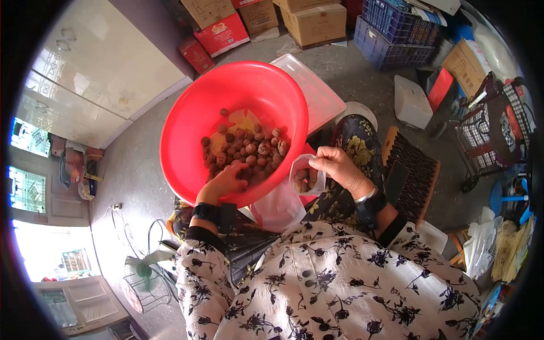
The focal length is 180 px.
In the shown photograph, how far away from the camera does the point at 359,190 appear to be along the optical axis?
1.165ft

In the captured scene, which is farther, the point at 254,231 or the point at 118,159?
the point at 118,159

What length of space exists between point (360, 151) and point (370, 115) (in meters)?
0.474

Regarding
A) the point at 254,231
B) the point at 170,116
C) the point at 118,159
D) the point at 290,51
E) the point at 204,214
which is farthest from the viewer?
the point at 118,159

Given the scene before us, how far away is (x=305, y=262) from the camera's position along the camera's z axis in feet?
0.875

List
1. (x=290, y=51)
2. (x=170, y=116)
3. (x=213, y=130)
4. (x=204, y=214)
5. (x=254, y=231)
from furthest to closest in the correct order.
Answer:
(x=290, y=51) → (x=213, y=130) → (x=170, y=116) → (x=254, y=231) → (x=204, y=214)

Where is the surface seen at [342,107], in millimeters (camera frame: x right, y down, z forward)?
(241, -239, 574)

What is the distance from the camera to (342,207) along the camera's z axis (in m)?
0.410

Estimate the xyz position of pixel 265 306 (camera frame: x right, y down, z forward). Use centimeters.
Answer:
(-1.7, 20.2, 20.6)

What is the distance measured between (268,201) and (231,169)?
0.163 metres

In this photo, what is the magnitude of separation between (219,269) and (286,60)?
790 millimetres

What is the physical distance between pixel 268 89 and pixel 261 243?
496mm

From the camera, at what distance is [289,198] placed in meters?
0.533

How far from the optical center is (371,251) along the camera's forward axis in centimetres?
23.5

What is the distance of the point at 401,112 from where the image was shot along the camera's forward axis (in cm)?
74.6

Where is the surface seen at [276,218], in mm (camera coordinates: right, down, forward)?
(0, 132, 498)

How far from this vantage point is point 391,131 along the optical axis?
1.751ft

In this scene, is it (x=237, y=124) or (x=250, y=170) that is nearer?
(x=250, y=170)

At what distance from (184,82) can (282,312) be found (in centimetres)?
157.3

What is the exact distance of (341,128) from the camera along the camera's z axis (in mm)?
445

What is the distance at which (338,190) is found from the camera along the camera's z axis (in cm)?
42.3

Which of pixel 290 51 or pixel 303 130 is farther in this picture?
pixel 290 51

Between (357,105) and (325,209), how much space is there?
2.058 feet
